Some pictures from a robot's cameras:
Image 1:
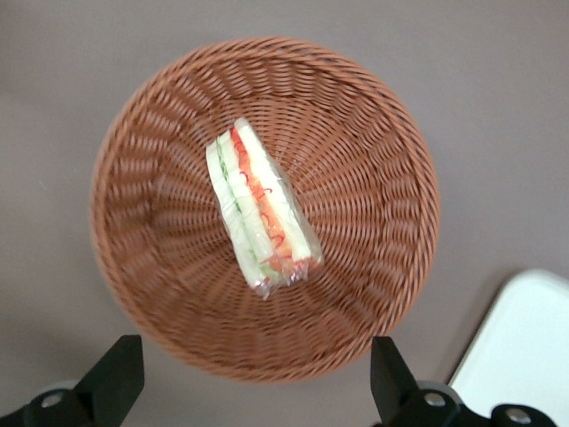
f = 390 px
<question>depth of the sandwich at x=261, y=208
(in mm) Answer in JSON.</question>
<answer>{"result_mm": 277}</answer>
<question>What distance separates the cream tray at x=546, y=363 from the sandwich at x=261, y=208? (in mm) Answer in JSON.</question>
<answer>{"result_mm": 345}</answer>
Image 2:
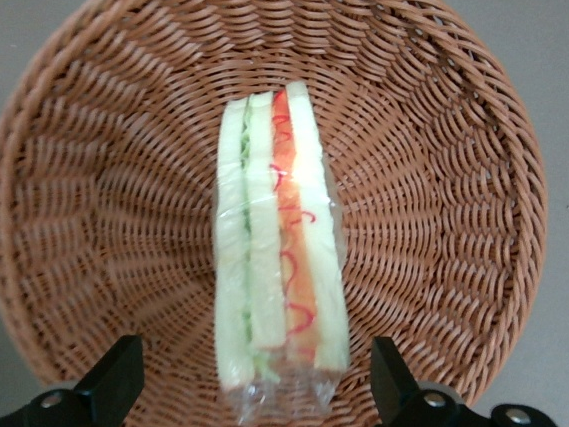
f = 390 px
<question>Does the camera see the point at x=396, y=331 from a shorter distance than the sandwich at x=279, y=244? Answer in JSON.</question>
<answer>{"result": false}</answer>
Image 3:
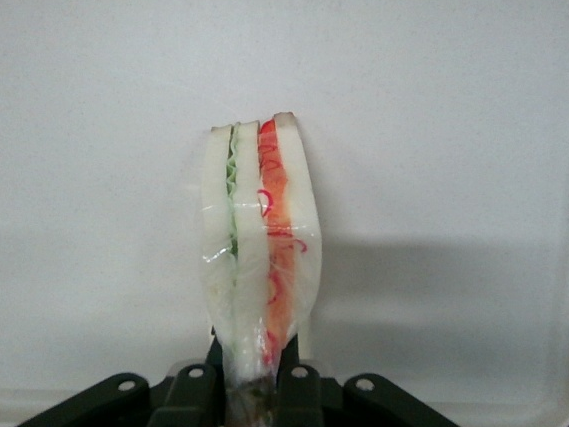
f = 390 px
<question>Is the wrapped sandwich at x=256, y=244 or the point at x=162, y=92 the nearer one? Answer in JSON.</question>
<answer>{"result": "wrapped sandwich at x=256, y=244"}</answer>
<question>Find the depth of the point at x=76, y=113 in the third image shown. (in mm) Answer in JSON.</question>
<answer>{"result_mm": 218}</answer>
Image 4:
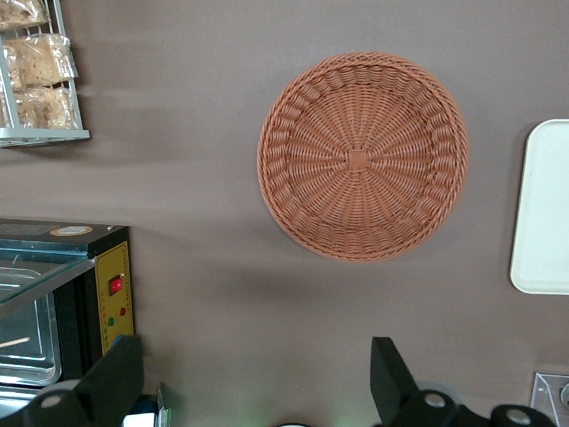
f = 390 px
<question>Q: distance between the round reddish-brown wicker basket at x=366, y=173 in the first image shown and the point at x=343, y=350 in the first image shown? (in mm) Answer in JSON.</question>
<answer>{"result_mm": 161}</answer>
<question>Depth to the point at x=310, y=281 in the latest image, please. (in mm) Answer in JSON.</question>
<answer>{"result_mm": 648}</answer>
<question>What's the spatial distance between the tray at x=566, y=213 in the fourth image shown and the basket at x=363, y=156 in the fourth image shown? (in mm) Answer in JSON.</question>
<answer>{"result_mm": 317}</answer>
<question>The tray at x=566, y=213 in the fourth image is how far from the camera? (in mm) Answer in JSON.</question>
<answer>{"result_mm": 574}</answer>
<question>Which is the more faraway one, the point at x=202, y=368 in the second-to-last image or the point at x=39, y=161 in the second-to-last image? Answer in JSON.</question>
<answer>{"result": "point at x=39, y=161 in the second-to-last image"}</answer>
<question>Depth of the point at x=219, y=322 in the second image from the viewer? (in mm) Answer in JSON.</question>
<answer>{"result_mm": 144}</answer>
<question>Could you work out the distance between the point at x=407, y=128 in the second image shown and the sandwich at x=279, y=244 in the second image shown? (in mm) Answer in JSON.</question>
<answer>{"result_mm": 130}</answer>
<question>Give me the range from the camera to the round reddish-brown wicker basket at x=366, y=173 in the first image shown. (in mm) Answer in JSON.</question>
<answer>{"result_mm": 361}</answer>
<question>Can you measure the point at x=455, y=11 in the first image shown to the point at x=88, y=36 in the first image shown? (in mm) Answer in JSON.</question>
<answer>{"result_mm": 340}</answer>
